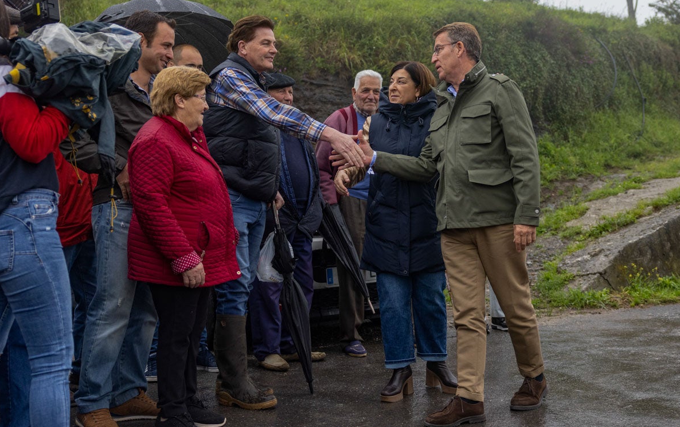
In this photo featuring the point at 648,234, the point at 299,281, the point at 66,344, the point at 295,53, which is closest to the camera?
the point at 66,344

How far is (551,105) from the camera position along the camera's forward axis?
566 inches

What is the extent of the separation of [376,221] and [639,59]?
14.3 metres

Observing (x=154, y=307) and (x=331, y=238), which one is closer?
(x=154, y=307)

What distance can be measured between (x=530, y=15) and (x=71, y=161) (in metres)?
13.3

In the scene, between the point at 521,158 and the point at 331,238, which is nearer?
the point at 521,158

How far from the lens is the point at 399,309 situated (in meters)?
4.82

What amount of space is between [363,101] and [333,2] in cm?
904

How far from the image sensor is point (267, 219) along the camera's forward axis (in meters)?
5.45

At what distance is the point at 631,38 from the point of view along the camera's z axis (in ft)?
57.1

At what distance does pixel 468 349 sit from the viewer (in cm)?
423

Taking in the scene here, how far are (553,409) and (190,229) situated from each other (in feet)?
7.41

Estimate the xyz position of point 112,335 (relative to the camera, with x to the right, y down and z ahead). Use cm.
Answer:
(-122, 65, 404)

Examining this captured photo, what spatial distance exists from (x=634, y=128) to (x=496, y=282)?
12.0m

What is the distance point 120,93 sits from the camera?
14.2 ft

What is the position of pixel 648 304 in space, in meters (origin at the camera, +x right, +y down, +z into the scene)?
(3.12, 0.91, 7.66)

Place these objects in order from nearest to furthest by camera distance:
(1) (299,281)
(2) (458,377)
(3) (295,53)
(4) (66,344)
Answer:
1. (4) (66,344)
2. (2) (458,377)
3. (1) (299,281)
4. (3) (295,53)

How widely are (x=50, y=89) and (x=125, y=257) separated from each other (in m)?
1.33

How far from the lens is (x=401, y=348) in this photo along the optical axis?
477 centimetres

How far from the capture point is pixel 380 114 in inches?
203

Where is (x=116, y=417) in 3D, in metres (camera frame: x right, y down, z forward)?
(-1.28, 1.17, 4.31)

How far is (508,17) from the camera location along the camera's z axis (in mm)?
14986

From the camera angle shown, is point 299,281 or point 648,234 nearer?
point 299,281
